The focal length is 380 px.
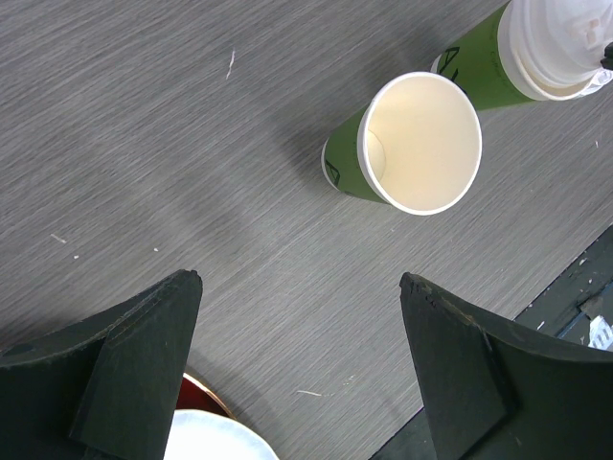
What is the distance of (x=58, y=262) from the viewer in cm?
27.3

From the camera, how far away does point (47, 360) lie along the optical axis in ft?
0.20

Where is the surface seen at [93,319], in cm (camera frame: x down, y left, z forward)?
(2.2, 5.4, 9.4)

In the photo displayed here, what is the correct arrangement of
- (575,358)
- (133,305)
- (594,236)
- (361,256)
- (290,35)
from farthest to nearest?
(594,236) > (361,256) > (290,35) > (133,305) > (575,358)

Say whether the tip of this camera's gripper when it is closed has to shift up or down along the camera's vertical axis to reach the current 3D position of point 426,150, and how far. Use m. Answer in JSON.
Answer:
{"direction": "up", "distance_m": 0.079}

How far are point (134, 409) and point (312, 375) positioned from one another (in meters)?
0.27

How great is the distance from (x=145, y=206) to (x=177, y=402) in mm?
152

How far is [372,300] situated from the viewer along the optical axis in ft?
1.17

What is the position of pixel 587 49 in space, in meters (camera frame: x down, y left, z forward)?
(-0.119, -0.183, 0.242)

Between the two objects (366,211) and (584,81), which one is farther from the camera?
(366,211)

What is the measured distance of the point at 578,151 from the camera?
0.43 meters

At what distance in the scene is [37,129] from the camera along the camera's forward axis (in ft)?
0.86

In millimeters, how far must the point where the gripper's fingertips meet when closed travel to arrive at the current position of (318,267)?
189

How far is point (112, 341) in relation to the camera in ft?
0.27

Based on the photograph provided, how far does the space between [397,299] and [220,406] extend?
18.5 cm

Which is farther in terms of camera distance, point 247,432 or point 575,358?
point 247,432

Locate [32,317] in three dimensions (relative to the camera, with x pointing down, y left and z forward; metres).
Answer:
(0.062, 0.200, 0.271)

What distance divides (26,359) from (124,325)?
28mm

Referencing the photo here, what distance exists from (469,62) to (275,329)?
272mm

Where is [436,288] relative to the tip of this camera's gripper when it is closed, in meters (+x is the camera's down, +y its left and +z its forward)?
(0.000, -0.044, -0.030)

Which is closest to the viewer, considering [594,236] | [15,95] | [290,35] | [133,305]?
[133,305]

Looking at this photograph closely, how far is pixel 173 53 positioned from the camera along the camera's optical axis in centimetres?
28.6

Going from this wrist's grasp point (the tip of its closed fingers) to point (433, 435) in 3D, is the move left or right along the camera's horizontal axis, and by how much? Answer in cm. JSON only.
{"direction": "right", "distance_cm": 4.1}

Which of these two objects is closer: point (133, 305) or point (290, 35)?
point (133, 305)

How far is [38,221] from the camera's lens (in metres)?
0.27

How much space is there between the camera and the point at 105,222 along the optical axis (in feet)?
0.92

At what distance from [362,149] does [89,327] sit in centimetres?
17.6
